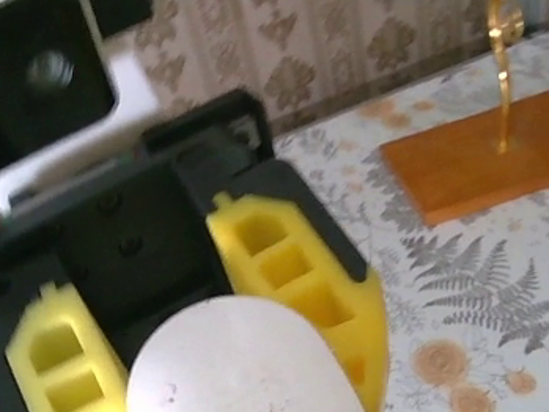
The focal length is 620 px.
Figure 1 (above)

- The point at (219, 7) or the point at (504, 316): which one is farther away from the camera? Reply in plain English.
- I'd go with the point at (219, 7).
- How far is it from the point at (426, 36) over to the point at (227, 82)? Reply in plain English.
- I'd say 27.6 centimeters.
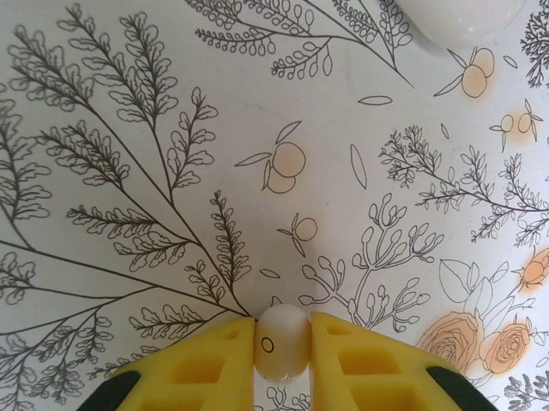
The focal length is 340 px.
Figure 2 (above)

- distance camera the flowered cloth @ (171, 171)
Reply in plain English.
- Approximately 7.6 centimeters.
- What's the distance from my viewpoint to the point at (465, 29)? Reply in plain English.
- 9.1 centimeters.
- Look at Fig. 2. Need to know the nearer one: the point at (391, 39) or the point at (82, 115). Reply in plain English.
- It looks like the point at (82, 115) is nearer.
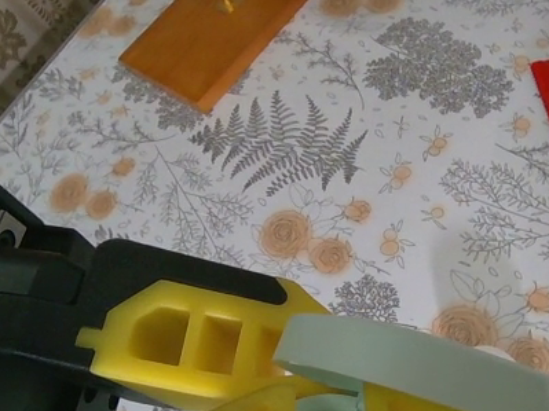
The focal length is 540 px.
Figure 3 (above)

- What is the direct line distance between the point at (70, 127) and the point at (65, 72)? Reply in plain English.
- I'd say 8.0 centimeters.
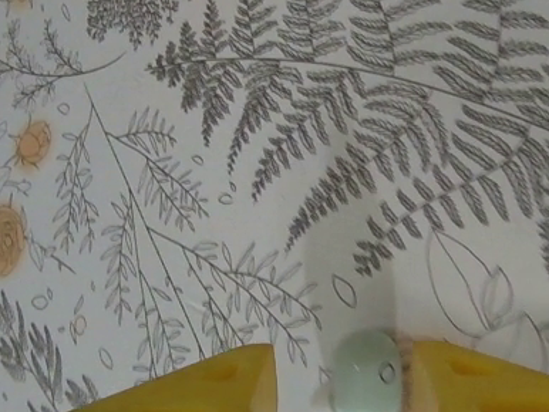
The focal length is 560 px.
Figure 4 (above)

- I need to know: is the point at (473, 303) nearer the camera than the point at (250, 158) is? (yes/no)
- Yes
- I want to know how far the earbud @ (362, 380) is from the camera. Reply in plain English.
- About 12.2 centimeters from the camera.
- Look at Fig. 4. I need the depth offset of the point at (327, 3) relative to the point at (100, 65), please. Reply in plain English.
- Just about -5.4 centimeters.
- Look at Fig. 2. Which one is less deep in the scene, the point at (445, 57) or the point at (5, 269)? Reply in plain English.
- The point at (5, 269).
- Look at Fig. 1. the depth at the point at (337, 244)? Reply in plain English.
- 13.9 centimeters or so.
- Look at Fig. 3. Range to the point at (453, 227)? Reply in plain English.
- I'd estimate 36.6 centimeters.
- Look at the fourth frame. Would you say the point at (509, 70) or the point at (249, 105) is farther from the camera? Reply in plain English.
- The point at (249, 105) is deeper.
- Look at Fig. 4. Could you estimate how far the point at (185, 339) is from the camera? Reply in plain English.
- Close to 17.1 centimeters.
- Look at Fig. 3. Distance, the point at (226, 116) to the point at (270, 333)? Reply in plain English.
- Looks like 39.1 centimeters.
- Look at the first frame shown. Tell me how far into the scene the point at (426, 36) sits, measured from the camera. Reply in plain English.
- 83.1 centimeters.
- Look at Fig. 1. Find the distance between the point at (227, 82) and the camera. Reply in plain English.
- Maybe 76.1 centimeters.
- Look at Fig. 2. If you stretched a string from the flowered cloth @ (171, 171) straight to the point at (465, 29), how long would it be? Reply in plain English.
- Best guess: 8.8 centimeters.
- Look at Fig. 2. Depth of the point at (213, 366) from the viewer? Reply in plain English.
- Maybe 7.2 centimeters.
